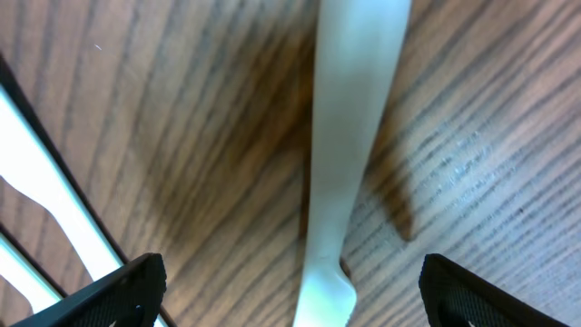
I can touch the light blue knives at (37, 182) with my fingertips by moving 4 inches left, 1 inch up and 1 inch forward.
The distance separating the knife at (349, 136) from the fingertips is 2 inches.
